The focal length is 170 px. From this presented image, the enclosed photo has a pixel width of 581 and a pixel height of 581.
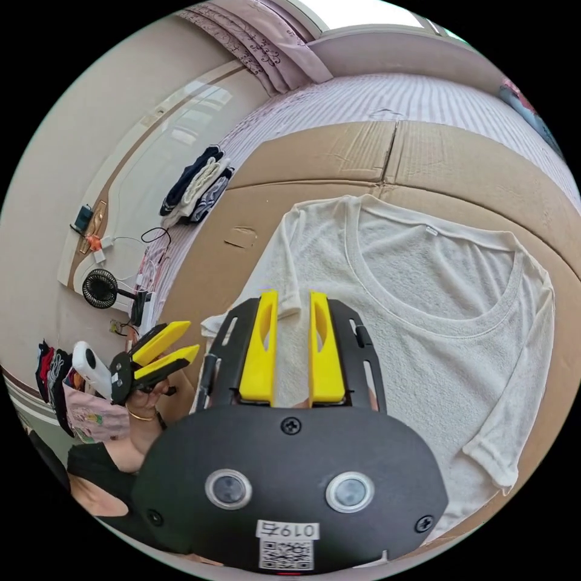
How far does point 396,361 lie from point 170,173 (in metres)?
1.642

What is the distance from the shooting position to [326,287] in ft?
0.865

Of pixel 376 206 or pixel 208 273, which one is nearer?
pixel 376 206

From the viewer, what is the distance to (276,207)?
399mm

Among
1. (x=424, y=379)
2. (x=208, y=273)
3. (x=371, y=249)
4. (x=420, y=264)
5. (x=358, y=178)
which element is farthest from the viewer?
(x=208, y=273)

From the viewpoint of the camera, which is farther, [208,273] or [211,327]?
[208,273]

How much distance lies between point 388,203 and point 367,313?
199mm

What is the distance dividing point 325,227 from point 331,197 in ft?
0.290

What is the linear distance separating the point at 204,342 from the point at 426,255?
0.495 metres

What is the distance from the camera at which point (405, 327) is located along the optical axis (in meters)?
0.190

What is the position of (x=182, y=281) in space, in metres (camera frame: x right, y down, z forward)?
(-0.405, -0.063, 0.555)

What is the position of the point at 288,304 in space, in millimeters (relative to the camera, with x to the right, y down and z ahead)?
(-4, 10, 282)

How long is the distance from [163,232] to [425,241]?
1315mm

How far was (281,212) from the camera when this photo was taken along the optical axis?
381 millimetres

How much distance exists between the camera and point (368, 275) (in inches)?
9.22

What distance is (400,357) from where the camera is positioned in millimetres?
184

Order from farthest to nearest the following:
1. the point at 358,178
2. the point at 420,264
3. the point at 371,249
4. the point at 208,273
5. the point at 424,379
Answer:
the point at 208,273, the point at 358,178, the point at 371,249, the point at 420,264, the point at 424,379

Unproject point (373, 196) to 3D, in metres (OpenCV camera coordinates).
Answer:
(0.161, -0.197, 0.272)

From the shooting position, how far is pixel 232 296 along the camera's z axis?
38.5cm

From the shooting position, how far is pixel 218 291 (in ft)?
1.374

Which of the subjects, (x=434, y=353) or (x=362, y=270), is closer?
(x=434, y=353)

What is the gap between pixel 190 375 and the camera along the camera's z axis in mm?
393

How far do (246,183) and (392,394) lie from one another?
724mm
